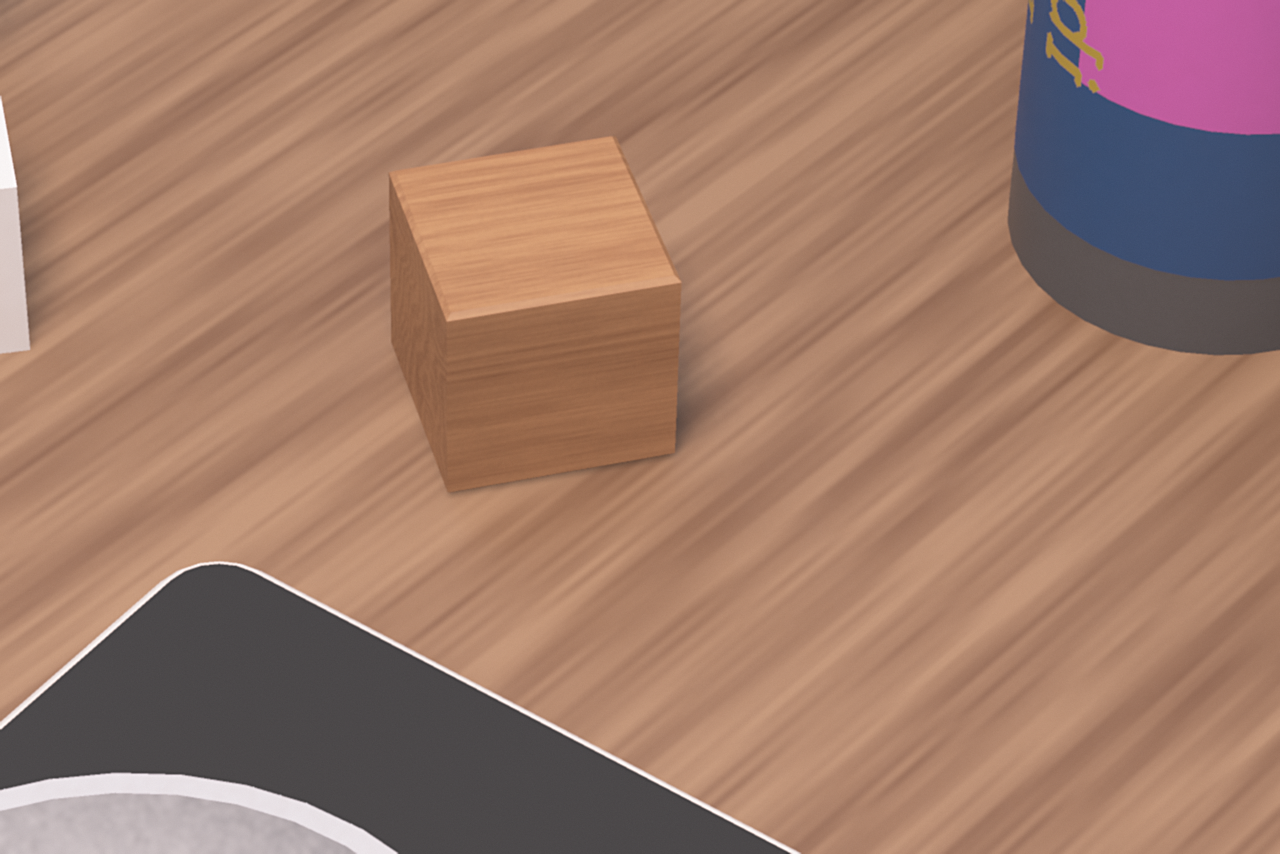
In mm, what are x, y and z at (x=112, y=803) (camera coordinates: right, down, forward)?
(-59, 42, 523)

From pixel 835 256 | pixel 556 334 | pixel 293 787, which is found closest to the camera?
pixel 293 787

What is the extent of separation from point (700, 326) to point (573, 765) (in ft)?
0.338

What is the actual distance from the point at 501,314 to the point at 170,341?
68 mm

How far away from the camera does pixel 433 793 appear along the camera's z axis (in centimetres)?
62.8

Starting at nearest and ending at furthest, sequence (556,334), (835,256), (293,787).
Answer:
(293,787) → (556,334) → (835,256)

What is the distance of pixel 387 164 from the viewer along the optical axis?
741mm

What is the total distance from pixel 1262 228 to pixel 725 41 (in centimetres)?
11.2

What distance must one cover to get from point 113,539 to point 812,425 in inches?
4.15

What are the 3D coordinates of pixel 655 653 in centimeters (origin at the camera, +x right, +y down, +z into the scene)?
(0.2, 3.2, 66.0)

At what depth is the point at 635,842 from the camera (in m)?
0.622

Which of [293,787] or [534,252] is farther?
[534,252]

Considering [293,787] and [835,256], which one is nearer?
[293,787]

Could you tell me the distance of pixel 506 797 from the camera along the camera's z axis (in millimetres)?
627

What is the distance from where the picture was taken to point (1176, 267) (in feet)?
2.300

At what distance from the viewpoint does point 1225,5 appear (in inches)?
26.28

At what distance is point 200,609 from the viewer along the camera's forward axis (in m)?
0.653

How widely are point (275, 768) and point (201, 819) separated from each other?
0.351 ft

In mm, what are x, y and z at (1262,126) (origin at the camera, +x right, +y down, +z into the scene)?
(91, -44, 682)

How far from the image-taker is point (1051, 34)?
0.694 m

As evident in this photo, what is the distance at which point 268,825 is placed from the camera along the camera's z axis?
20.51 inches

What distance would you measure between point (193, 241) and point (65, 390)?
0.039 meters
